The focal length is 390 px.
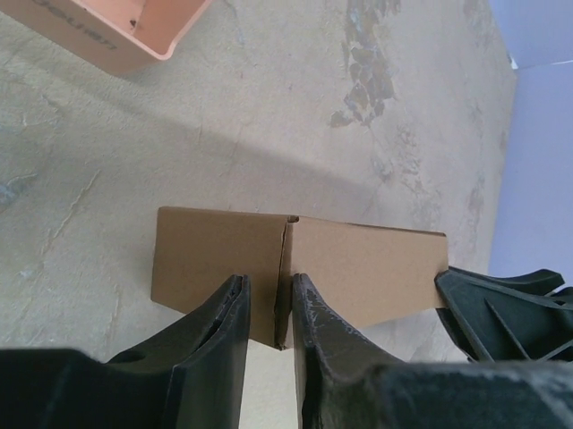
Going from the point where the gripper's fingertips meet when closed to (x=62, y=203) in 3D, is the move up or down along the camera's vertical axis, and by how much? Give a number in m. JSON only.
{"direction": "up", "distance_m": 0.031}

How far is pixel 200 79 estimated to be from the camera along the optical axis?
8.53 inches

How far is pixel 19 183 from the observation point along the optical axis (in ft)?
0.514

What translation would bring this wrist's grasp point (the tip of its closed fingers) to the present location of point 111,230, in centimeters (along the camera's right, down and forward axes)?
(-7.9, -1.9, 3.9)

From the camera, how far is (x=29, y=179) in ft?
0.523

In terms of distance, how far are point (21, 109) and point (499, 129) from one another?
2.443 ft

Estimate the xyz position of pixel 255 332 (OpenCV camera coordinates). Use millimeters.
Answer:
(-13, 48, 156)

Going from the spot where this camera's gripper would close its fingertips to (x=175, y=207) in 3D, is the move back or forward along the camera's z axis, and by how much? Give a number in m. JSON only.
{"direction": "forward", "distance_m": 0.053}

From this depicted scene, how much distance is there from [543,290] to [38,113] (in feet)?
1.157

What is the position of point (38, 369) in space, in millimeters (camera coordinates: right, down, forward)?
(-21, 13, 32)

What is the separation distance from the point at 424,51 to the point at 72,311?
0.427m

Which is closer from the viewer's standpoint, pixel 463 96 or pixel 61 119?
pixel 61 119

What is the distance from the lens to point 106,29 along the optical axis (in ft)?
0.461

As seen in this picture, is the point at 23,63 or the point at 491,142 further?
the point at 491,142

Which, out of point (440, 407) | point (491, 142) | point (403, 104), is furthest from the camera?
point (491, 142)

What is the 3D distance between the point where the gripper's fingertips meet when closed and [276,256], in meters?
0.011

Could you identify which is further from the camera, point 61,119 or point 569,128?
point 569,128

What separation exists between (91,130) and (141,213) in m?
0.046

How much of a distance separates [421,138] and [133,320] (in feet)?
1.211

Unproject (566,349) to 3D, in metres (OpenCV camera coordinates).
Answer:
(0.186, 0.090, 0.250)

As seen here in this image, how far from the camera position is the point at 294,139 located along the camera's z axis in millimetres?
281

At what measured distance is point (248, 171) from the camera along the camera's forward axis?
25.0 cm

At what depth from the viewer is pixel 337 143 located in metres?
0.322

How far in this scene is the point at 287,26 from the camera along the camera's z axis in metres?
0.265

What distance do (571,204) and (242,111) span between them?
0.703 meters

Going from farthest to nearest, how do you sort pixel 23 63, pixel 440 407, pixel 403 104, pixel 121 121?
1. pixel 403 104
2. pixel 121 121
3. pixel 23 63
4. pixel 440 407

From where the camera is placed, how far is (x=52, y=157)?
0.165m
